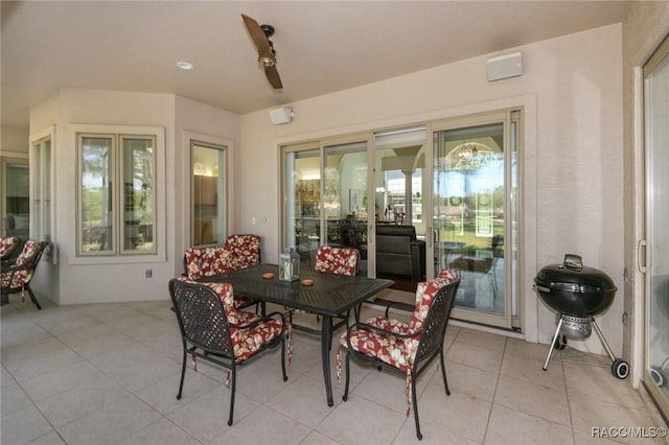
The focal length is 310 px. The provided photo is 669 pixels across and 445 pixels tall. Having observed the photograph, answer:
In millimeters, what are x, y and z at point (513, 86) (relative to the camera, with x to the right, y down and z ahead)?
(1837, -1398, 3168)

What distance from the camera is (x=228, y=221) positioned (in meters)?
5.30

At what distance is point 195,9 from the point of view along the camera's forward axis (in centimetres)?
258

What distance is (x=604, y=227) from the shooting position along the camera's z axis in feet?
9.18

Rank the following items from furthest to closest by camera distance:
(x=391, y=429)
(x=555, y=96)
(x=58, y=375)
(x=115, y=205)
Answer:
(x=115, y=205) > (x=555, y=96) > (x=58, y=375) > (x=391, y=429)

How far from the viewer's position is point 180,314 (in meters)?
2.10

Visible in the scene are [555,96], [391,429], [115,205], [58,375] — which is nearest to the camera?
[391,429]

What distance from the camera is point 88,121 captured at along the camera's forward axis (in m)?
4.36

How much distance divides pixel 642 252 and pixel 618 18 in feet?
6.70

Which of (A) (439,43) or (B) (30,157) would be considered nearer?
(A) (439,43)

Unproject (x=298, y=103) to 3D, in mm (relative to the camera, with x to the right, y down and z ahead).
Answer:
(-550, -1809, 4715)

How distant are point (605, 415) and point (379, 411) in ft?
4.79

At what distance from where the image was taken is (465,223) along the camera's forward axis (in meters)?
3.58

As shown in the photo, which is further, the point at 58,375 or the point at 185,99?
the point at 185,99

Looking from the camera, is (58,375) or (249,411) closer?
(249,411)

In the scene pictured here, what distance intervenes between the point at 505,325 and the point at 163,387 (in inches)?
128

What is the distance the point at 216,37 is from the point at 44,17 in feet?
4.75

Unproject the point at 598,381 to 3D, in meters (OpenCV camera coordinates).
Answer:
(2.04, 1.23, 2.39)

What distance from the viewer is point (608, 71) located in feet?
9.08

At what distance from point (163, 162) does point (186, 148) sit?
0.39 m

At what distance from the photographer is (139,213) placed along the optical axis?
4617 millimetres

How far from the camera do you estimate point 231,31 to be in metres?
2.91

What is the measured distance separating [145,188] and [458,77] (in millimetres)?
4499
